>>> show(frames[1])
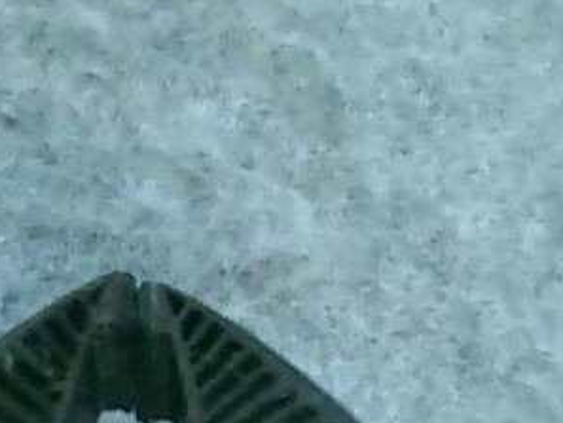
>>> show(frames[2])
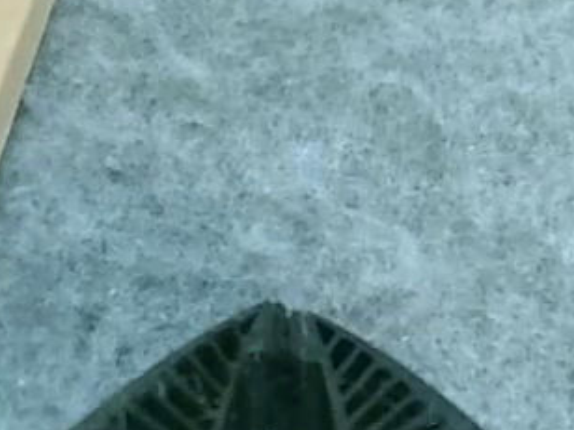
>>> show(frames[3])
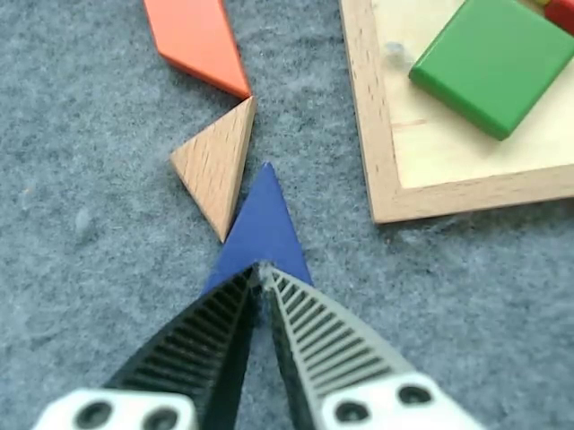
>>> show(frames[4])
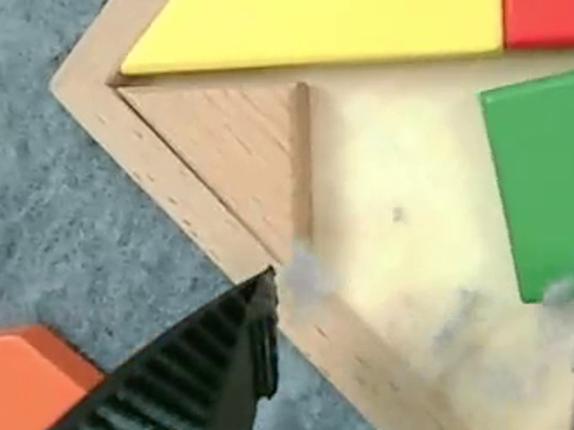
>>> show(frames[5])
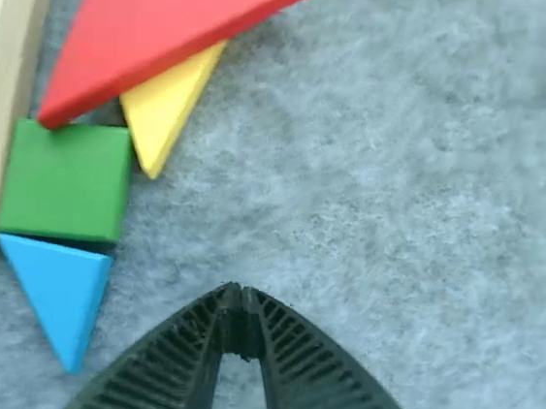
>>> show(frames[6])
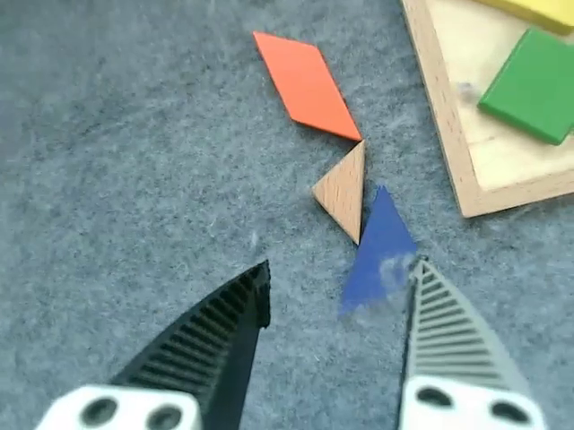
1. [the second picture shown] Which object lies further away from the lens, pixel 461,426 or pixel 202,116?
pixel 202,116
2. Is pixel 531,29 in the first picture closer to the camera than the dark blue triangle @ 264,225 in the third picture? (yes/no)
no
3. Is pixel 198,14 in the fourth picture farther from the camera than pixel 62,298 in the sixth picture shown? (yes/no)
no
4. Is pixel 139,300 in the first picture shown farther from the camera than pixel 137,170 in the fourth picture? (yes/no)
no
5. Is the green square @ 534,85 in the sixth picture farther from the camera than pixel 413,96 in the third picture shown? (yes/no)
yes
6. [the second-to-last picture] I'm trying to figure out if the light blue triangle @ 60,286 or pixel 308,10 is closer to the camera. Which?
light blue triangle @ 60,286
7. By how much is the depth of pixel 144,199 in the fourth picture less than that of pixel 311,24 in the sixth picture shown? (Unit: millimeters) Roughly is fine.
41
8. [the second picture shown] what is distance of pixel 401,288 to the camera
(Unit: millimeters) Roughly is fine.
148
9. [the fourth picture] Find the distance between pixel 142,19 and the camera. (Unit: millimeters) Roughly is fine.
142
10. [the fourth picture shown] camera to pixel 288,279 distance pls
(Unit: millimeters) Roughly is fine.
140
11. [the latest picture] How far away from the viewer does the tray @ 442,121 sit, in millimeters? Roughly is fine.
175
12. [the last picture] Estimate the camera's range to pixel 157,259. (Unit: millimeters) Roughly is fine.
225
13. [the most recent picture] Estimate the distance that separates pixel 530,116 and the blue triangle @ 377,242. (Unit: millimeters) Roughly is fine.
80
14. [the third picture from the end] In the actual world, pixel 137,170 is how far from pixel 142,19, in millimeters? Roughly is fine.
28
